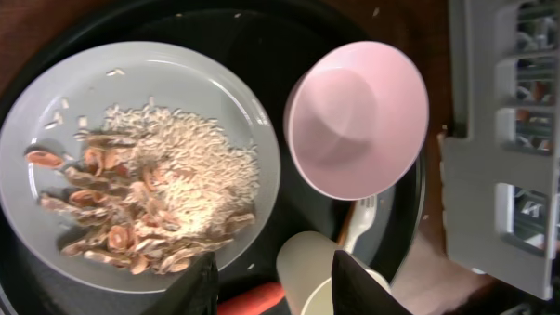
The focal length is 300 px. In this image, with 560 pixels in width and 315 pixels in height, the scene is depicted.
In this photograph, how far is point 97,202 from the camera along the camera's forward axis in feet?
0.702

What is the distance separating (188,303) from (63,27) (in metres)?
0.217

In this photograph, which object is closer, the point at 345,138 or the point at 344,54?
the point at 344,54

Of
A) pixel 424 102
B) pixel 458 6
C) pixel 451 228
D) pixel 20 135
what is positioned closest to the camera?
pixel 20 135

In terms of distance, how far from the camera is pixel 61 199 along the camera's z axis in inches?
8.29

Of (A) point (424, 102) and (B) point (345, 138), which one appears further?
(B) point (345, 138)

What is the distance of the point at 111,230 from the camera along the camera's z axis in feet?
0.712

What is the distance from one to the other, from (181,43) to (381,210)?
24.5cm

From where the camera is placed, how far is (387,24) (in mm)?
275

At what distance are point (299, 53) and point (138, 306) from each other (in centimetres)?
25.4

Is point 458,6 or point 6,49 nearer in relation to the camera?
point 6,49

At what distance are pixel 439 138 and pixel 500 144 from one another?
6.2 cm

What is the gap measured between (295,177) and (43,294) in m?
0.221

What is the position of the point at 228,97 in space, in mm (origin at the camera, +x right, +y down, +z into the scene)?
(-39, -46, 230)

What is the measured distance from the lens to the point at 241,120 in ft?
0.790

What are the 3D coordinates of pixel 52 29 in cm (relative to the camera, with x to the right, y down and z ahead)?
(-15.0, -8.5, 19.6)

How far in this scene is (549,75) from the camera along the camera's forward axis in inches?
8.63

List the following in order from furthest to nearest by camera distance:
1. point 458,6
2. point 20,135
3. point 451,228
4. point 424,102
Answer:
point 451,228 > point 458,6 > point 424,102 > point 20,135

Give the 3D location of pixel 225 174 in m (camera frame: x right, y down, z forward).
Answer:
(-0.044, 0.013, 0.241)

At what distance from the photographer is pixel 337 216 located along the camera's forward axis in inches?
11.78

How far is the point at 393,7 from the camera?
27.3 centimetres

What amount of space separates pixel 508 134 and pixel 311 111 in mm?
173

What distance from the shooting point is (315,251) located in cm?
25.4
